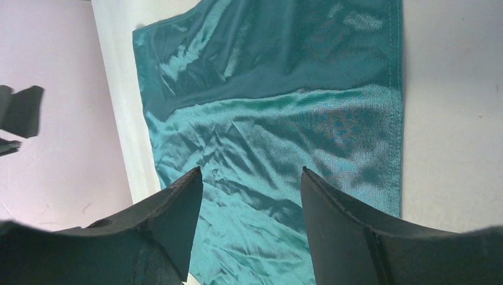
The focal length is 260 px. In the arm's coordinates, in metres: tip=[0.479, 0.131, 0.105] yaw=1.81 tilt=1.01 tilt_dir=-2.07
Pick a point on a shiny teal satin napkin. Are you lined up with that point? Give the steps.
Shiny teal satin napkin: at (269, 75)
Spot straight below the gripper: (335, 143)
Offset right in the picture ≈ -0.073 m
Offset up in the picture ≈ 0.051 m
Picture right, in the arm's axes = (cos(yaw), sin(yaw)) = (cos(1.81), sin(1.81)) = (-0.237, 0.972)
Picture up, in the arm's axes = (-sin(yaw), cos(yaw)) = (-0.972, -0.237)
Move = offset right · picture right + offset up · picture up = -0.073 · (-0.237, 0.972) + 0.051 · (-0.972, -0.237) = (-0.032, -0.083) m
Target = tip + move = (0.479, 0.131) + (-0.032, -0.083) = (0.447, 0.048) m
Distance to move = √((-0.032)² + (-0.083)²) = 0.089 m
Lined up (within 0.02 m)? 0.089 ≥ 0.02, so no
